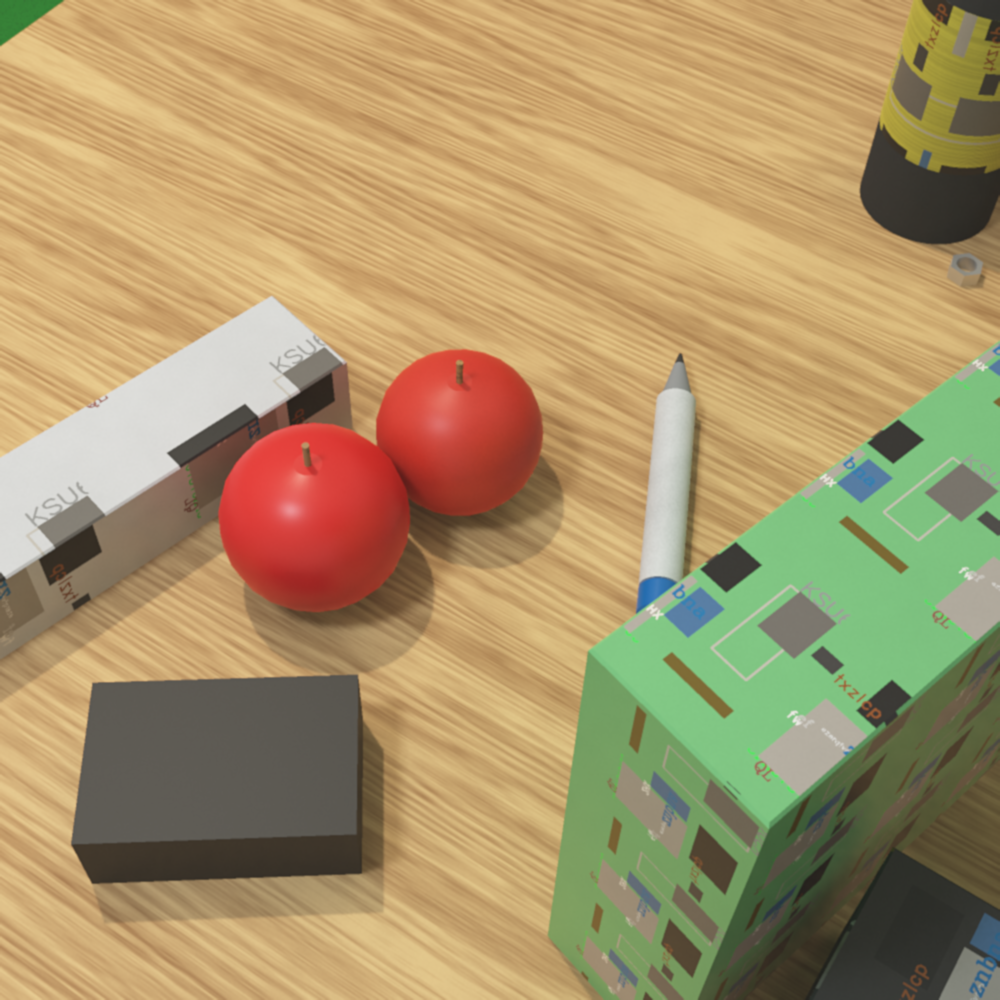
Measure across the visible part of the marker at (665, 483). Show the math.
True span: about 1.5 cm
Opposite edges: (649, 482), (689, 486)
Apparent span = sqrt((689 - 649)^2 + (486 - 482)^2) = 40 px
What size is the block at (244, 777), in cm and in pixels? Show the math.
True span: about 8.7 cm
Opposite edges: (79, 783), (362, 774)
Apparent span = sqrt((362 - 79)^2 + (783 - 774)^2) = 283 px
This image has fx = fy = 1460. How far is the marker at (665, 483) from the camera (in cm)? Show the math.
Depth = focal length * true span / apparent span = 1460 * 1.5 / 40 = 54.8 cm
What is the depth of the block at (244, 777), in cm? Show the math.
Depth = focal length * true span / apparent span = 1460 * 8.7 / 283 = 44.9 cm
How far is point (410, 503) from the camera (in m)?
0.557
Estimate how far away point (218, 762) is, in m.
0.457
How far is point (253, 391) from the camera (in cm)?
53.7
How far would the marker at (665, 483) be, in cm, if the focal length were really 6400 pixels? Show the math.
Depth = focal length * true span / apparent span = 6400 * 1.5 / 40 = 240.0 cm
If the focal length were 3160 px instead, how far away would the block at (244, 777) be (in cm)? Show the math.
Depth = focal length * true span / apparent span = 3160 * 8.7 / 283 = 97.1 cm
